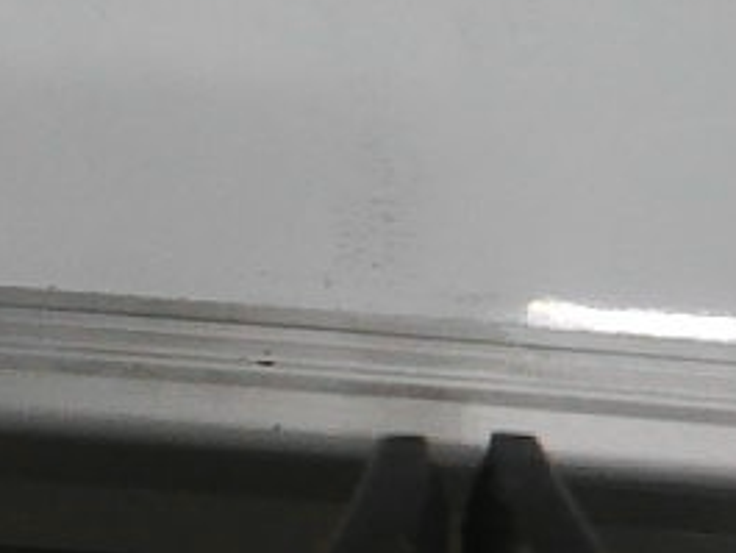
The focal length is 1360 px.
[request] Is point (376, 51) farther from the camera than point (498, 446)? Write 1 for yes and 0 for no.
[reply] 1
[request] Let me know the depth of point (412, 482). Round it. Say it as you would aloud.
[reply] Ten centimetres
[request] Tell me the distance from the camera to point (434, 20). Round it. Say it as you would aloud.
[reply] Twenty centimetres
[request] Report the depth value at point (501, 93). Round it. Say it as you would aloud.
[reply] Twenty centimetres
[request] I want to know how far point (412, 482) is from point (484, 251). Round it. Say it as you would aloud.
[reply] Ten centimetres
